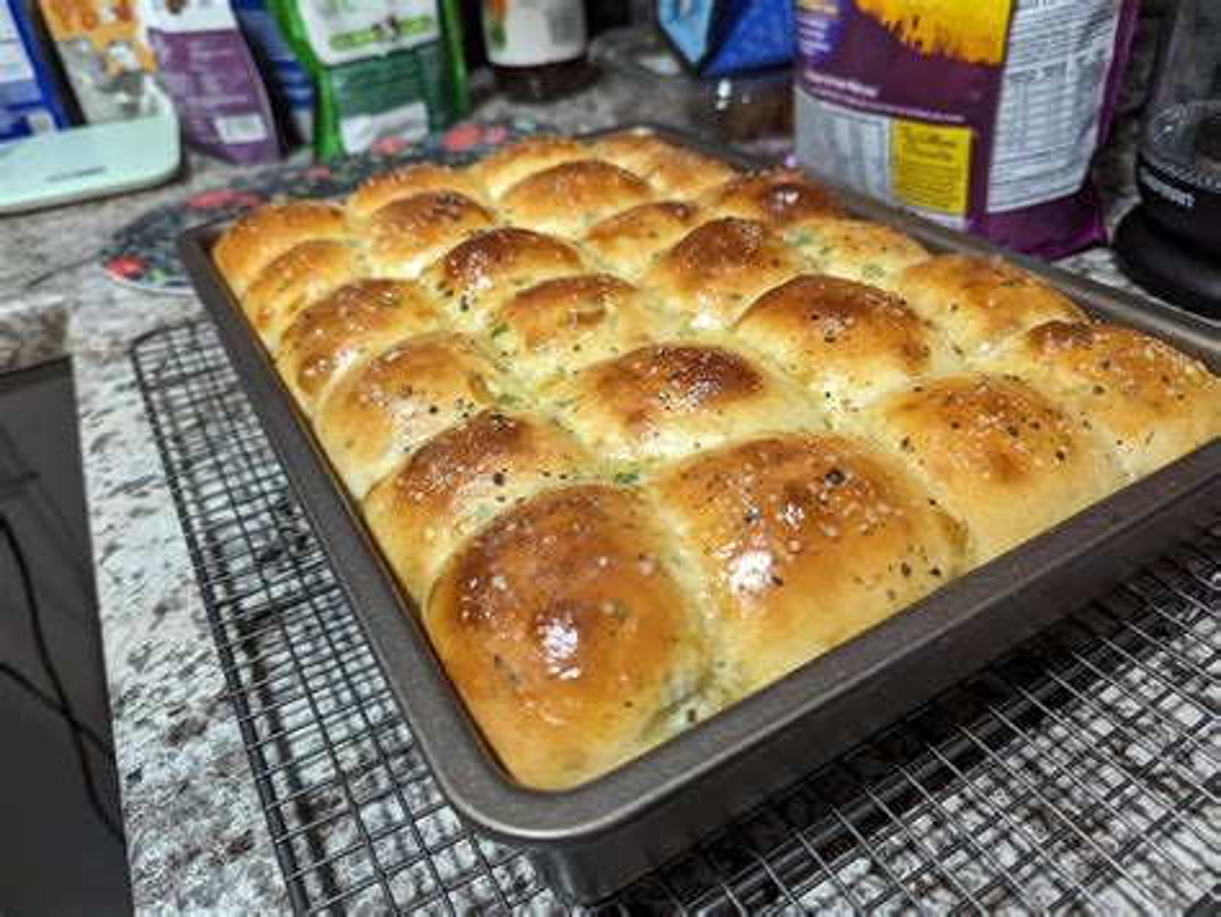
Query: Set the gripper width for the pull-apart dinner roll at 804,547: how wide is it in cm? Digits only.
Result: 6.0
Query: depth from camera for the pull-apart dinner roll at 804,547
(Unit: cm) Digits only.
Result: 31.9
